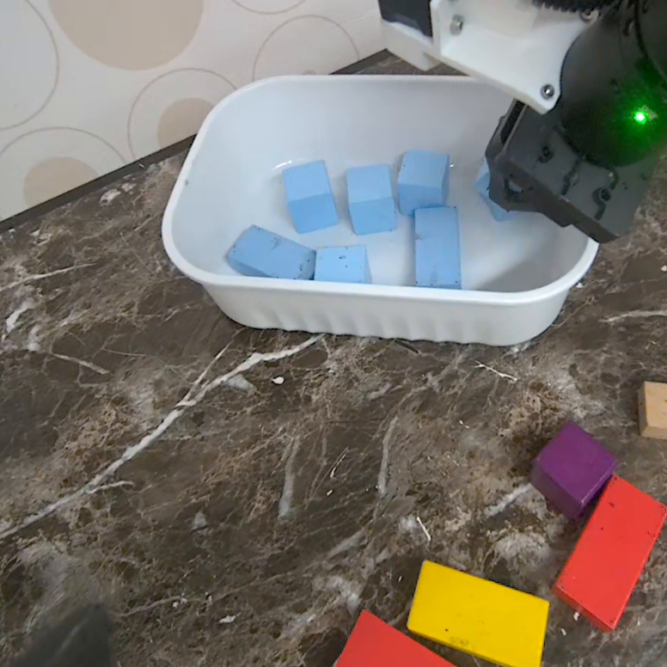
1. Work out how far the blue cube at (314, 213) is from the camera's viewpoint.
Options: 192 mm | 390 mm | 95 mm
390 mm
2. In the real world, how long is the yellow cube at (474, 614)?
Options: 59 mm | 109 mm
59 mm
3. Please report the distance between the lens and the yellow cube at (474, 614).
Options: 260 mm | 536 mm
260 mm
